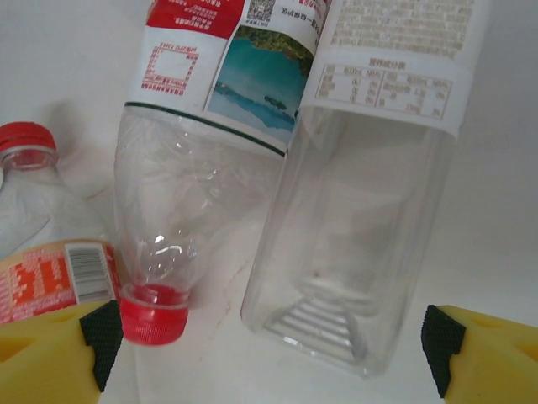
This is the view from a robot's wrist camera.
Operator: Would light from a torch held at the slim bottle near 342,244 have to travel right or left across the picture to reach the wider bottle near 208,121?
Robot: Left.
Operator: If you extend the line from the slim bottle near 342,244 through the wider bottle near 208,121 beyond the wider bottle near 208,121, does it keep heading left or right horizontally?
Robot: Left.
